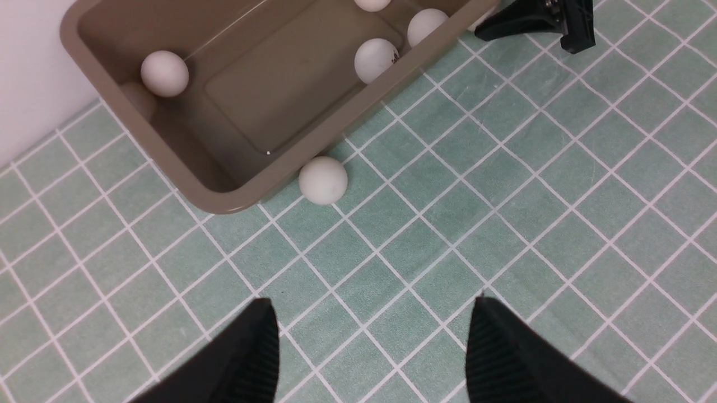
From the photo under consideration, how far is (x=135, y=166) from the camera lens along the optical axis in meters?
0.445

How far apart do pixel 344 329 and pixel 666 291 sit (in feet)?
0.810

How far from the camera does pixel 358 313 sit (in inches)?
15.34

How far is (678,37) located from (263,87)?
1.268 feet

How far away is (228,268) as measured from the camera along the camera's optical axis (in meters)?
0.408

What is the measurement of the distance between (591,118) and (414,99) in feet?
0.507

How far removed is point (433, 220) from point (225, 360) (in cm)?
33.9

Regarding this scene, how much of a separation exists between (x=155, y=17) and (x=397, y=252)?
0.959ft

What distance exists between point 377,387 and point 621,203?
245 mm

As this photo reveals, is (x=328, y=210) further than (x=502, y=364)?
Yes

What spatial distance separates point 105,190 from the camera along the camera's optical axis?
0.438 m

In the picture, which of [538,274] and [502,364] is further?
[538,274]

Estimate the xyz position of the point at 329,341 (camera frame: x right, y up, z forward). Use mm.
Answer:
(-23, -102, 383)

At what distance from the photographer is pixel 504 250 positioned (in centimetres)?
40.3

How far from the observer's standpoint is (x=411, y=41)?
0.445m

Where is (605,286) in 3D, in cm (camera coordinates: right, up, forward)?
(18.7, -6.1, 38.9)

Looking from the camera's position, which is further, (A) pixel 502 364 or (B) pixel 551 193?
(B) pixel 551 193

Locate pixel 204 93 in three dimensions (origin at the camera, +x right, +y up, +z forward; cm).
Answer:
(-14.4, 10.6, 46.8)

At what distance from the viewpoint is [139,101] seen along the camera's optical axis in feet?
1.274

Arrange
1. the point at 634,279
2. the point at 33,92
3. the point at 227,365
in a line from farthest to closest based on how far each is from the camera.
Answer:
the point at 33,92 → the point at 634,279 → the point at 227,365

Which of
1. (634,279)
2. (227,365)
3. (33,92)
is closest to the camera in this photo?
(227,365)

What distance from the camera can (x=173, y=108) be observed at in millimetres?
462

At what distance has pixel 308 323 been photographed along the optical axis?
38.9cm
